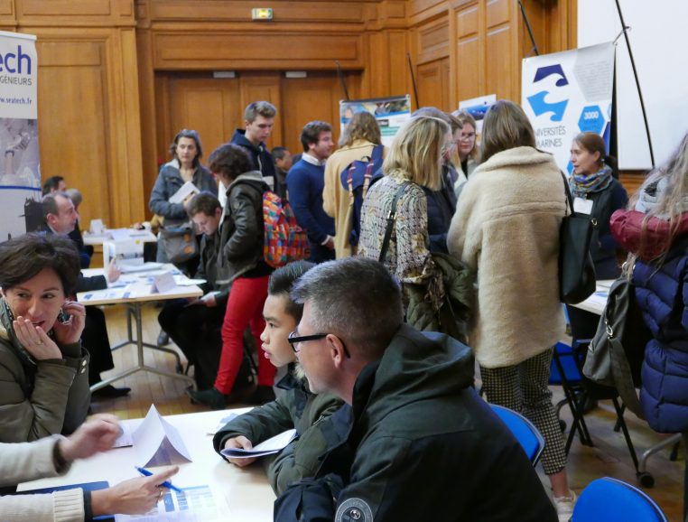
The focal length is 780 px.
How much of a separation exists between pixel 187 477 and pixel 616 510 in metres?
1.04

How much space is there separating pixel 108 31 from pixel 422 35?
3683 mm

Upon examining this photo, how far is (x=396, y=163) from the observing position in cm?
341

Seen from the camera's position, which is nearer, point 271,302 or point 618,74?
point 271,302

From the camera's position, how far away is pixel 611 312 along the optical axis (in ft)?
9.01

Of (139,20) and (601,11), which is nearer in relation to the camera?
(601,11)

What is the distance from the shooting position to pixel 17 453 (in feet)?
5.76

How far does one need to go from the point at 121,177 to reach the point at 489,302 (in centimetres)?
674

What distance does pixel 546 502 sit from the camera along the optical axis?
144cm

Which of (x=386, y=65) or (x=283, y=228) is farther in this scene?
(x=386, y=65)

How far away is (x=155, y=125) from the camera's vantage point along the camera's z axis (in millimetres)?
9250

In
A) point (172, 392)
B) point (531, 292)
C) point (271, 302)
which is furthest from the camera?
point (172, 392)

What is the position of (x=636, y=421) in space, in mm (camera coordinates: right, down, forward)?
(1638, 896, 4336)

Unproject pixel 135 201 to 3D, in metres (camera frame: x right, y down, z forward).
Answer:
(-2.42, -0.69, 9.00)

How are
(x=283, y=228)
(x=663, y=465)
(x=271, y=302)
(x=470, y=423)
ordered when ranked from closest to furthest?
(x=470, y=423)
(x=271, y=302)
(x=663, y=465)
(x=283, y=228)

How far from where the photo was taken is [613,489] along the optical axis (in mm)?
1573

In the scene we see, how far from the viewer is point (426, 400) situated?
1.41 meters

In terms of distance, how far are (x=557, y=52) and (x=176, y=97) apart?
507cm

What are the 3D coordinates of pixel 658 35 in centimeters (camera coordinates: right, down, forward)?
(218, -156, 538)

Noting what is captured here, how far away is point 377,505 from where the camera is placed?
134cm

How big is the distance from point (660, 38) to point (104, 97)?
6.19 meters

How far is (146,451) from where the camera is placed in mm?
2102

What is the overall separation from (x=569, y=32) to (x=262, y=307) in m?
3.73
